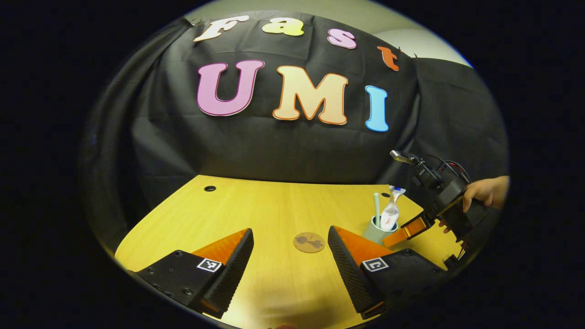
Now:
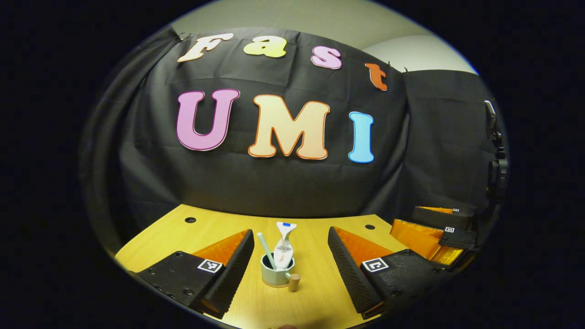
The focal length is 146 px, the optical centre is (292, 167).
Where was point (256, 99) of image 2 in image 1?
[279, 69]
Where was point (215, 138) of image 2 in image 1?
[240, 102]
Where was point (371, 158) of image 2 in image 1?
[386, 128]
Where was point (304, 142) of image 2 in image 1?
[325, 108]
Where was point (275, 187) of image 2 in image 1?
[298, 151]
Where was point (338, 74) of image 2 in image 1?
[354, 53]
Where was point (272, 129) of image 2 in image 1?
[296, 94]
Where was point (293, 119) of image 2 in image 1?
[315, 87]
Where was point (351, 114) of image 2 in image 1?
[367, 87]
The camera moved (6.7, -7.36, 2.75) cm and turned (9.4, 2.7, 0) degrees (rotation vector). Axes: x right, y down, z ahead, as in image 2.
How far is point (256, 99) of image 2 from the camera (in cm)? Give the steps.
Match in image 1: (279, 69)
Lens distortion: too large to triangulate
Estimated depth ≈ 51.5 cm
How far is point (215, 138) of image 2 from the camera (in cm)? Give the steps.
Match in image 1: (240, 102)
Lens distortion: too large to triangulate
Estimated depth ≈ 51.1 cm
